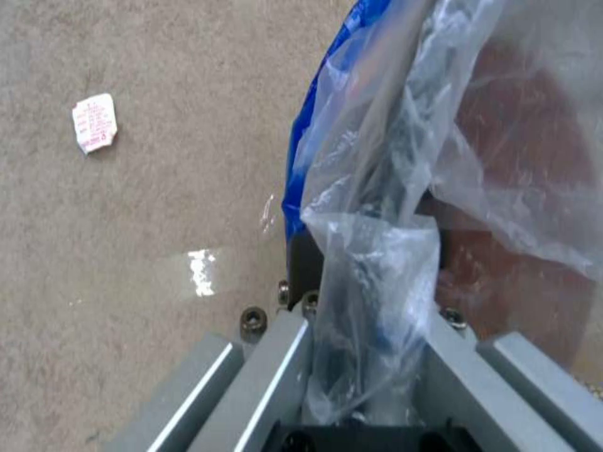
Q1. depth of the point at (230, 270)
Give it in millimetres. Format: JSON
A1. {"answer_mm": 378}

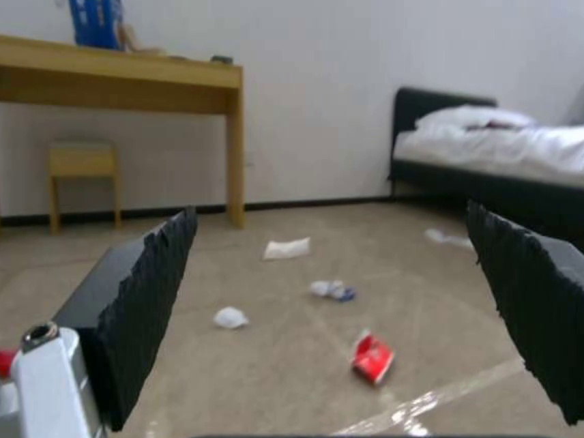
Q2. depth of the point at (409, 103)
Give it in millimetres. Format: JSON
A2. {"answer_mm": 3076}

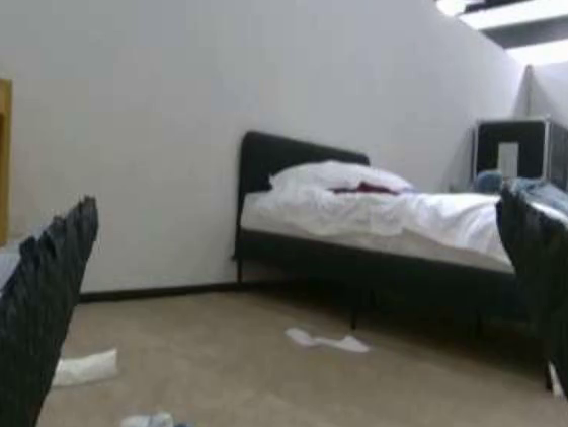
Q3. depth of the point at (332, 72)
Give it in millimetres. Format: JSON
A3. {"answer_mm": 3929}

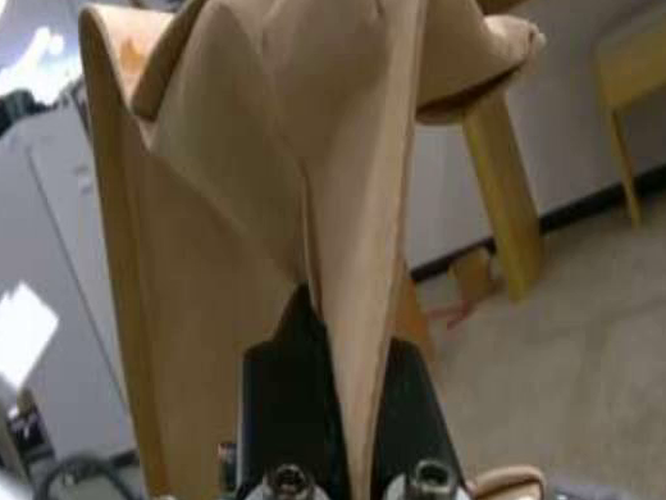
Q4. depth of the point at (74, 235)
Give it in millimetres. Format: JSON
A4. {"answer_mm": 2212}

